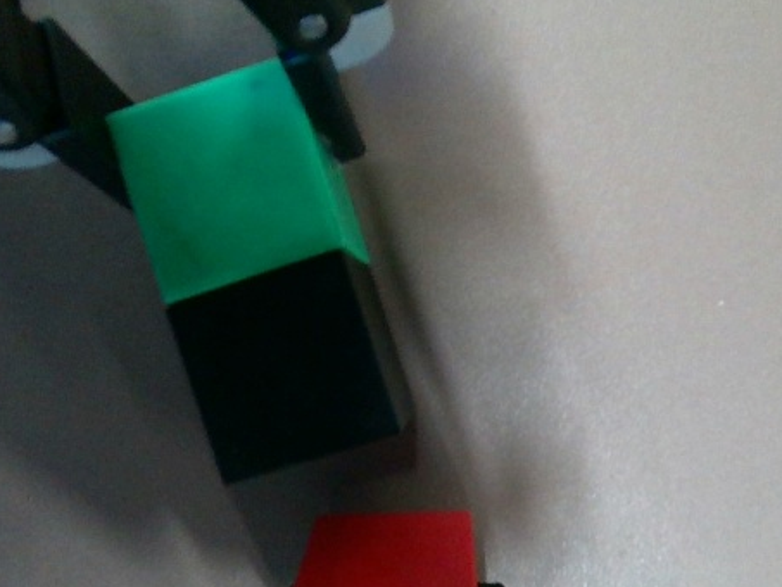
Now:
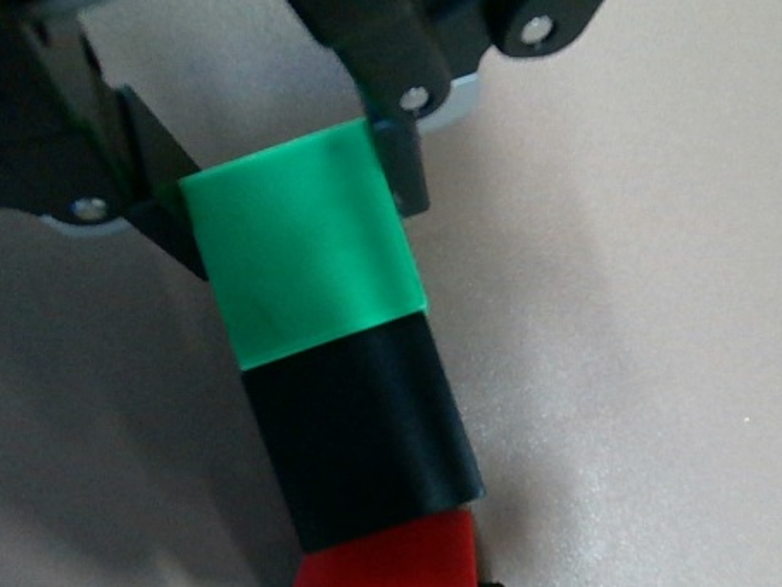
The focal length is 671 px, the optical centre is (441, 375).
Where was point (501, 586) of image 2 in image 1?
on the gripper
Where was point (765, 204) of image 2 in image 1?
[747, 78]
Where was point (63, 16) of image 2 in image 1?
out of view
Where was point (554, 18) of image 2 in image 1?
out of view
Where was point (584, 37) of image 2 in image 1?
out of view
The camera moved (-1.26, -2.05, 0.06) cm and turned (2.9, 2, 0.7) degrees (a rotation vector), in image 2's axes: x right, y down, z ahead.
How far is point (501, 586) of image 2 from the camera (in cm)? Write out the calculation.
In image 1: it moves with the camera, so can't triangulate
Depth by eye ≈ 15.5 cm
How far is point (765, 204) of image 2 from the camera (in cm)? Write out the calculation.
In image 1: (747, 78)
Lens distortion: small
Without the rotation = (747, 78) rotated by (-2.9, -2, -0.7) degrees = (710, 118)
Disparity in y = 118 - 204 = -86 px
Pixels from centre = 118 - 375 = -257 px
Depth = (focal length · move down - pixels from centre · move ahead) / disparity = (671 · (-2.05) - (-257) · 0.06) / (-86) = (-1375.55 - (-15.42)) / (-86) = -1360.13 / (-86) = 15.8 cm
